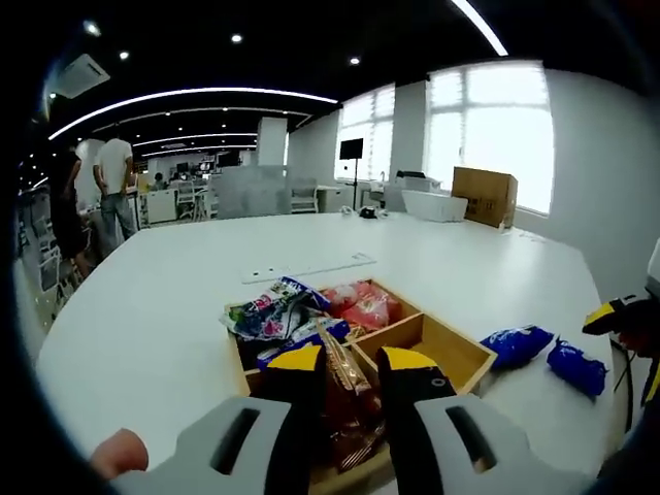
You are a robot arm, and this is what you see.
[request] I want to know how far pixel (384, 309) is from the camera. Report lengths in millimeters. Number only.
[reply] 233
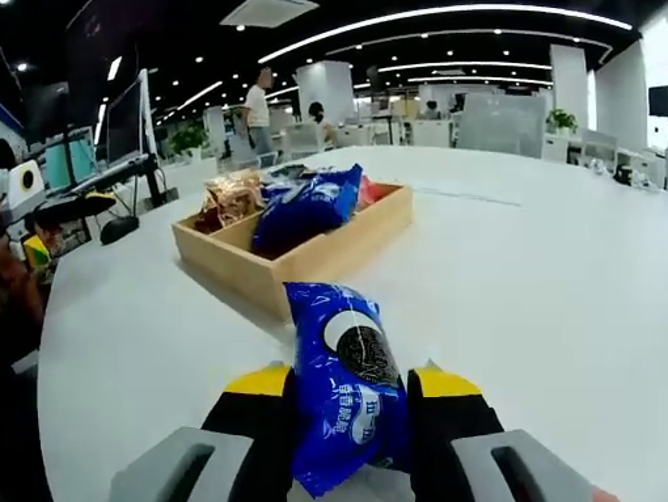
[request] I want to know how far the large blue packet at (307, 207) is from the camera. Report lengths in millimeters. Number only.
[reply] 212
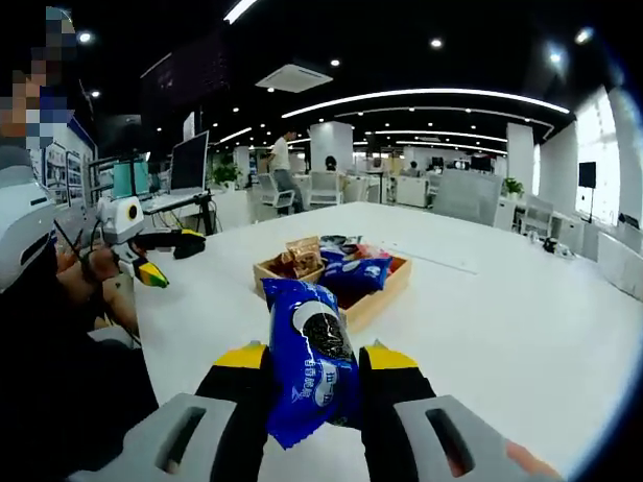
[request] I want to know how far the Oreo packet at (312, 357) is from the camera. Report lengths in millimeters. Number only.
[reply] 81
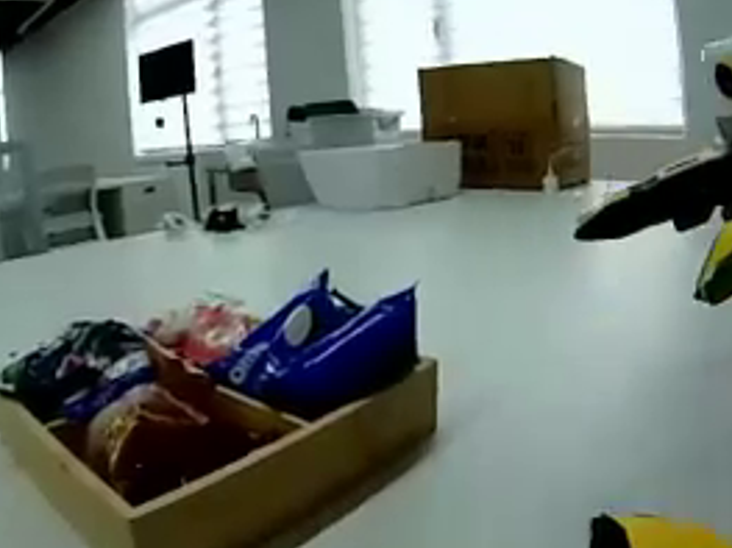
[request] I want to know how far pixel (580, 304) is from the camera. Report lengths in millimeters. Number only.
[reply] 590
